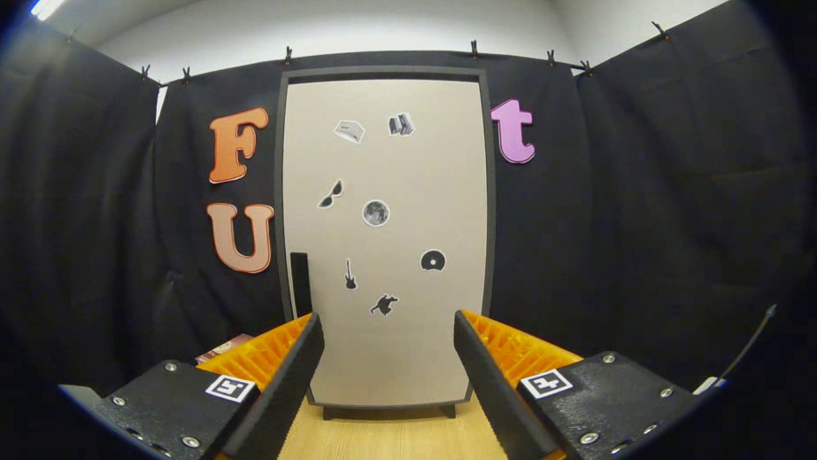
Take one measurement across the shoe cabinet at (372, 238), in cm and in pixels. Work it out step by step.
Physical size ~ 35.7 cm
Edges: (283, 238), (493, 238)
Size in the image = 493 - 283 = 210 px
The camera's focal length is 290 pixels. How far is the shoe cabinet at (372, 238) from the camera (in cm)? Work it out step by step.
Depth = focal length * physical size / size in the image = 290 * 35.7 / 210 = 49.3 cm
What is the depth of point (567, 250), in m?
0.96
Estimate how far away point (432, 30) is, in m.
1.12
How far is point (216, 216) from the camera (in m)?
0.91
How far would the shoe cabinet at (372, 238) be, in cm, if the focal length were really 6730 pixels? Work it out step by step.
Depth = focal length * physical size / size in the image = 6730 * 35.7 / 210 = 1144.1 cm
